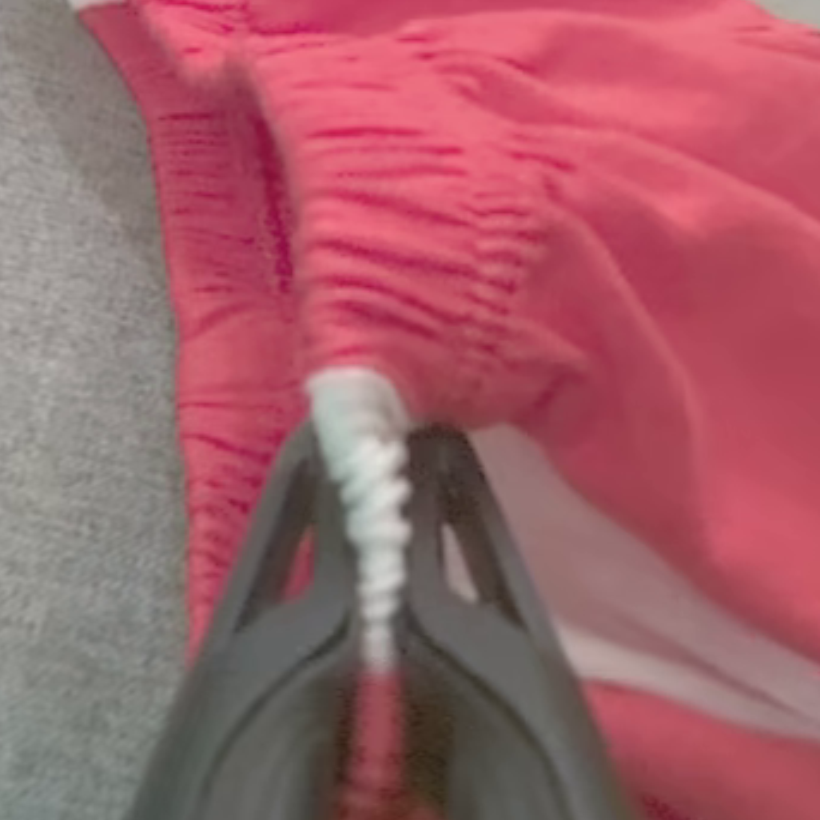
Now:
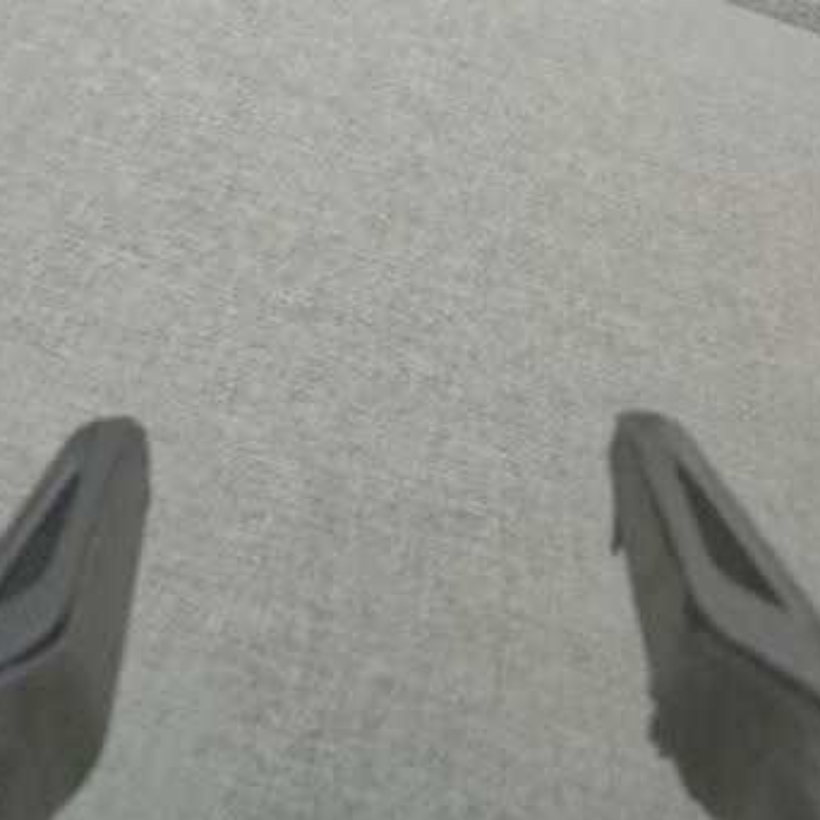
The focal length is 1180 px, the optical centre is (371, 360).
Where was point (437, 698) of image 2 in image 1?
hidden
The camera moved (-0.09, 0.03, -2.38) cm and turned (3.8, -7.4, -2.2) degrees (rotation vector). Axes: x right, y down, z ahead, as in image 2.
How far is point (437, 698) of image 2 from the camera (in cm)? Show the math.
Same point in image 1: hidden, so can't triangulate
Depth: about 15.4 cm
